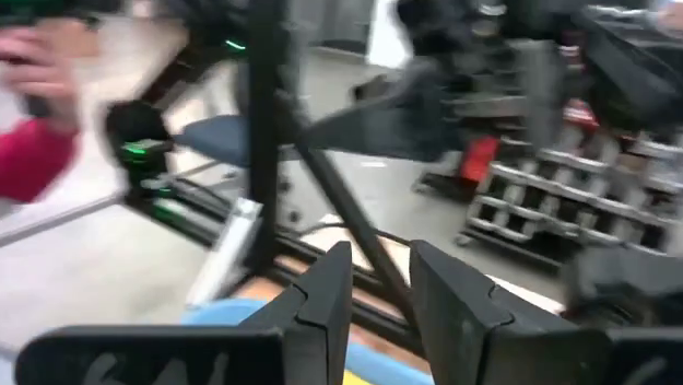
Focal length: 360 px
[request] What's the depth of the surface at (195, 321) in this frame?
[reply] That's 0.35 m.
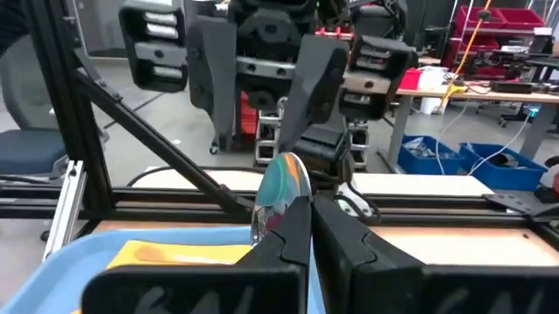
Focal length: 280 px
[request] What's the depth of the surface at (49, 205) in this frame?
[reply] That's 0.45 m.
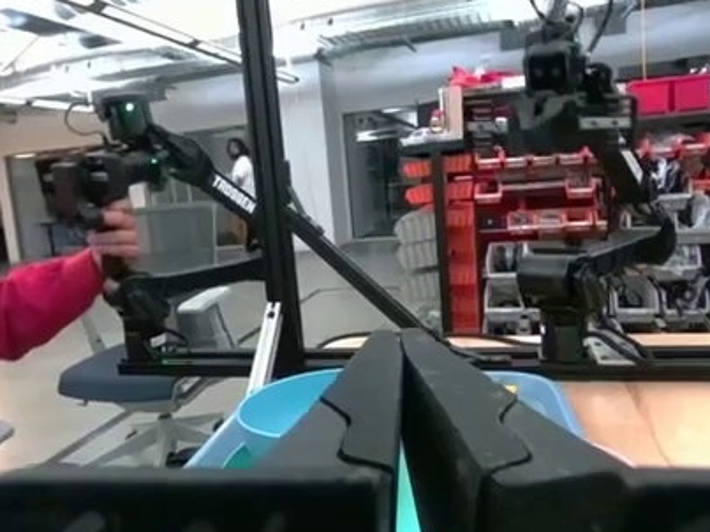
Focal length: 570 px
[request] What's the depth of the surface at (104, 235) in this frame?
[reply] That's 0.64 m.
